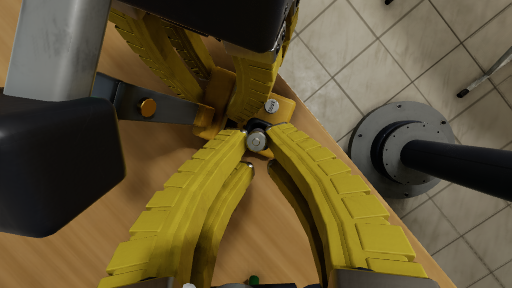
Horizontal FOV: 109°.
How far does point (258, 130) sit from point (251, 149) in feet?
0.062

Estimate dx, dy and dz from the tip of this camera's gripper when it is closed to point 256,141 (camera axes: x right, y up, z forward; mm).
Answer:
(-2, 8, -24)

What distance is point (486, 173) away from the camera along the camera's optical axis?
0.558 metres

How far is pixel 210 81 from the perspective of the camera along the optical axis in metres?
0.176

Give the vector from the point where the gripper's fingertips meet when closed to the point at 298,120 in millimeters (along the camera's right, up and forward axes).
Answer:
(49, 35, 77)

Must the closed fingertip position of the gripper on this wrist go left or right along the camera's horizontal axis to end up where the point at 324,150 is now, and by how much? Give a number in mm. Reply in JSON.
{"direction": "right", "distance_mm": 35}

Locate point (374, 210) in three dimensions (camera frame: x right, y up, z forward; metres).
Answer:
(0.042, -0.024, 0.066)

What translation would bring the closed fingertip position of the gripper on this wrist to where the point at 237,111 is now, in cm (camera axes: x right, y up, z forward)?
(-1.8, 3.5, 1.5)

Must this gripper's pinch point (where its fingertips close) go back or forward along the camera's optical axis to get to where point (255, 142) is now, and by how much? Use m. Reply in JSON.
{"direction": "back", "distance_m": 0.024}

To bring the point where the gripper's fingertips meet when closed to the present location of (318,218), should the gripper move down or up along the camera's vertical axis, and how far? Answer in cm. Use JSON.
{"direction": "down", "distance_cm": 2.3}

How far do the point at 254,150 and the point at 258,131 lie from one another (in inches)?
0.52

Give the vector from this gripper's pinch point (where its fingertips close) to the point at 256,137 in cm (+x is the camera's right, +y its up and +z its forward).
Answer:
(-0.2, 1.1, -2.3)

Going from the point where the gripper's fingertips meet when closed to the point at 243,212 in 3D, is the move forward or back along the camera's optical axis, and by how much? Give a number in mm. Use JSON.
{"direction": "forward", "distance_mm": 95}

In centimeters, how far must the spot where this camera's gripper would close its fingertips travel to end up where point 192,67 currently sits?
10.7

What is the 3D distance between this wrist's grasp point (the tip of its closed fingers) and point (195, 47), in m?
0.102

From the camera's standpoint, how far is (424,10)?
0.962 meters

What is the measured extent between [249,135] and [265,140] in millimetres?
11

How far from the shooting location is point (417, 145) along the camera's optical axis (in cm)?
84.3

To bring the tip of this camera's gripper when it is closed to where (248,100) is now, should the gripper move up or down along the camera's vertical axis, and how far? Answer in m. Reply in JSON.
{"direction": "up", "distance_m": 0.038}

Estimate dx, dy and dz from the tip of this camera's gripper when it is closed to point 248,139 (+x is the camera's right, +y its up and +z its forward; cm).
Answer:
(-0.7, 1.0, -2.2)
